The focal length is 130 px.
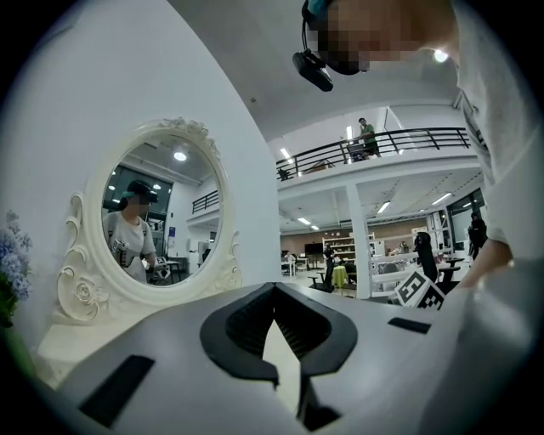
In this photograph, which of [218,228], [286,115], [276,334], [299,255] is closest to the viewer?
[276,334]

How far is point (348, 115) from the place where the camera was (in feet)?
10.196

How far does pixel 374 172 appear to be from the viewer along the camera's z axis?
2315mm

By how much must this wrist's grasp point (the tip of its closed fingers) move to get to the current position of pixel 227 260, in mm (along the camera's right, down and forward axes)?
(-201, 127, 416)

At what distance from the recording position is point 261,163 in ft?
3.371

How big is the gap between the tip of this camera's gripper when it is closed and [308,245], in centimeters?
651.7

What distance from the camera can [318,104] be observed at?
3001 millimetres

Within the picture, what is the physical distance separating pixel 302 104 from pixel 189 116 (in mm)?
4278

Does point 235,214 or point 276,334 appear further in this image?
point 235,214

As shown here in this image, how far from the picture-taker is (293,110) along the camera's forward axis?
3.273 m

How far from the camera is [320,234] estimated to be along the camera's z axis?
624.1 cm

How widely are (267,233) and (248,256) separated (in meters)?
0.293

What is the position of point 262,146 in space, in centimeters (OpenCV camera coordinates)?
(-9.2, -68.9, 111.5)

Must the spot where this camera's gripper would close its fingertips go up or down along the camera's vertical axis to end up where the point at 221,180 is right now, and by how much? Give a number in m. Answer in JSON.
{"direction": "up", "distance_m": 0.239}

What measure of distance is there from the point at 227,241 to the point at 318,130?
15.804 ft

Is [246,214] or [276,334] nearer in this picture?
[276,334]

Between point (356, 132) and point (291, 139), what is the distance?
2405 mm

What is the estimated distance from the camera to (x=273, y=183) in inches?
48.01

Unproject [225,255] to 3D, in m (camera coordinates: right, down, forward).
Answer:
(-0.199, 0.157, 0.524)

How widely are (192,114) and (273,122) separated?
14.020 ft

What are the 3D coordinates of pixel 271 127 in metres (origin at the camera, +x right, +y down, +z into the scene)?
(-0.011, -3.122, 3.828)

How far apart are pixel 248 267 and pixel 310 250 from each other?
19.794ft

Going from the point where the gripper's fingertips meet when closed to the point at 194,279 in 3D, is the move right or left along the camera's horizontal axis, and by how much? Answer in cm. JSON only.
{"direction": "left", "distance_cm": 28.9}

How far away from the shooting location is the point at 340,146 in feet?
9.639

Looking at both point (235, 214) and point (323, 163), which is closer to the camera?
point (235, 214)

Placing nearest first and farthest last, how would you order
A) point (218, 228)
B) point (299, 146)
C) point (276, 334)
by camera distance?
point (276, 334)
point (218, 228)
point (299, 146)

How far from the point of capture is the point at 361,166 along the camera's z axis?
2.402 m
